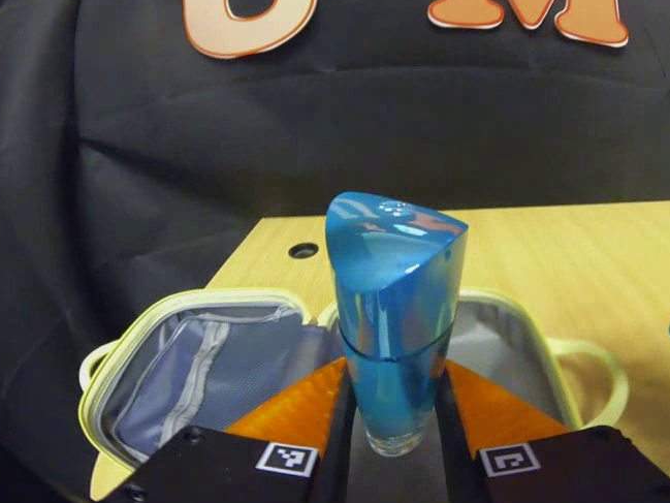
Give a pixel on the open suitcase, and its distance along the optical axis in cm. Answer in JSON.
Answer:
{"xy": [190, 356], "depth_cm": 36.1}

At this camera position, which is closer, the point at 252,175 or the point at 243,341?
the point at 243,341

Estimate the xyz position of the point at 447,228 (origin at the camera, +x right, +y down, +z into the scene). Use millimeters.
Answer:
(29, -6, 82)

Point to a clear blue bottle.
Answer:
(392, 320)

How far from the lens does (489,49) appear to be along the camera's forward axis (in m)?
0.40

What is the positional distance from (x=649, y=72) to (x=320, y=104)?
680mm

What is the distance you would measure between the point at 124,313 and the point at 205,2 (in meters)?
0.87

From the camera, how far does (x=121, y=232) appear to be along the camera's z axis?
0.72 m

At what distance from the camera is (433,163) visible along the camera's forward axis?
1.894 ft

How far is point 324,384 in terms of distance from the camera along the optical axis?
0.409 feet

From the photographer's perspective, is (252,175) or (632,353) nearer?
(632,353)

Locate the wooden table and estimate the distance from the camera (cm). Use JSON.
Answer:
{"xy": [624, 274], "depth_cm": 36.8}

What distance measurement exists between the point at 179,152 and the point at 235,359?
51.4cm

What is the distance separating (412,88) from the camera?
476 mm

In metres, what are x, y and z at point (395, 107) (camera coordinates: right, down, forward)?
(0.097, -0.277, 0.507)

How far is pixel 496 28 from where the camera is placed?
0.37 meters

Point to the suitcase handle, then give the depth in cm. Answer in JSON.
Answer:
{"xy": [619, 394], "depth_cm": 21.4}

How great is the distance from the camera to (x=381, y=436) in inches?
5.52

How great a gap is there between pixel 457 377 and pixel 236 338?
1.043 feet

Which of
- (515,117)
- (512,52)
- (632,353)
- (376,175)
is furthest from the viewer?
(376,175)

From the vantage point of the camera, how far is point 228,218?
74.9 centimetres
